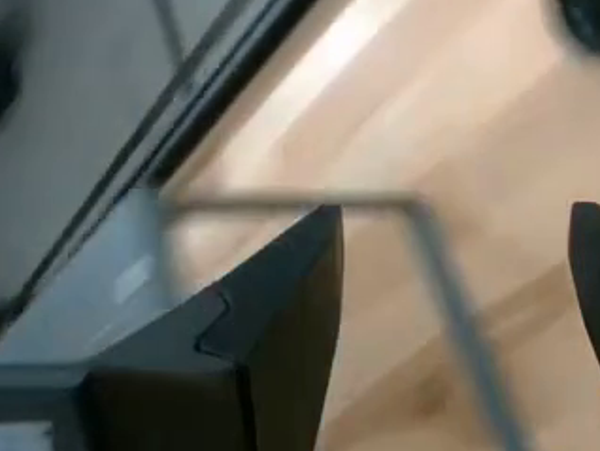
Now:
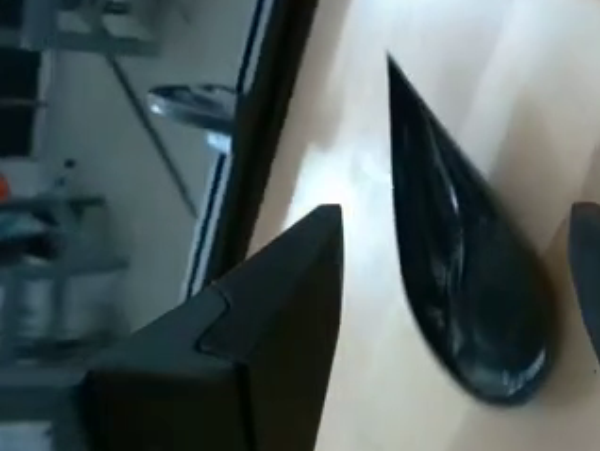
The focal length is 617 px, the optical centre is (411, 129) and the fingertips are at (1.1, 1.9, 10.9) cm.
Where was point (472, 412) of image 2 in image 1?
[563, 66]
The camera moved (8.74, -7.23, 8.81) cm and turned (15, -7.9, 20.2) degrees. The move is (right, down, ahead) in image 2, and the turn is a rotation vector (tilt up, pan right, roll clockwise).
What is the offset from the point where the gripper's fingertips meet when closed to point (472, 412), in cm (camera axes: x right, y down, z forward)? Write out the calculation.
Match in image 1: (563, 66)
Lens distortion: small
Corrected for the turn = (563, 66) rotated by (-15, 7.9, -20.2) degrees = (651, 160)
Shift in y = 160 - 412 = -252 px
Pixels from centre = 160 - 129 = 31 px
Depth = (focal length × move down - pixels from centre × move ahead) / shift = (617 × (-7.23) - 31 × 8.81) / (-252) = (-4460.91 - 273.11) / (-252) = -4734.02 / (-252) = 18.8 cm
Right of the camera = (x - centre x) × depth / focal length = (472 - 411) × 18.8 / 617 = 1.9 cm
Down from the camera = (y - centre y) × depth / focal length = (412 - 129) × 18.8 / 617 = 8.6 cm
Offset = (right, down, depth) - fingertips = (1.9, 8.6, 18.8) - (1.1, 1.9, 10.9) = (0.8, 6.7, 7.9) cm
Would the fingertips close on that exact spot? no
